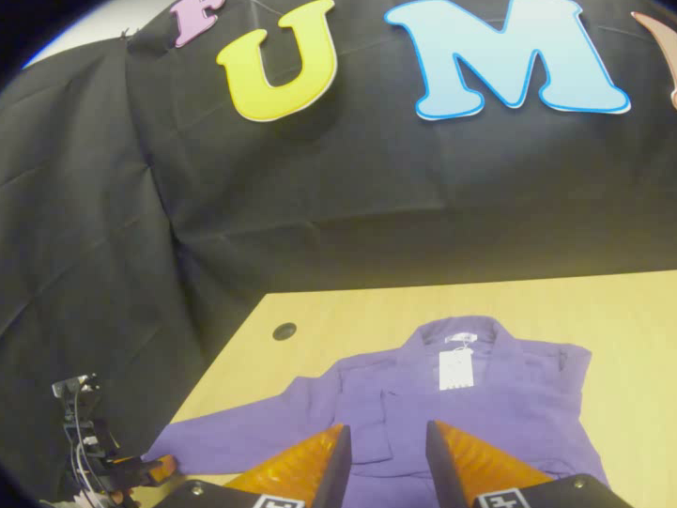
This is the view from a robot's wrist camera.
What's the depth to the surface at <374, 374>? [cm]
41 cm

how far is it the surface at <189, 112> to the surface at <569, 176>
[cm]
88 cm

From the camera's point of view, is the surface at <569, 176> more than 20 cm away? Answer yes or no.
Yes

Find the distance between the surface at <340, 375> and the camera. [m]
0.43 m

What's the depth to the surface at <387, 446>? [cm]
28 cm

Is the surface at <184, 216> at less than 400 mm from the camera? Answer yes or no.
No

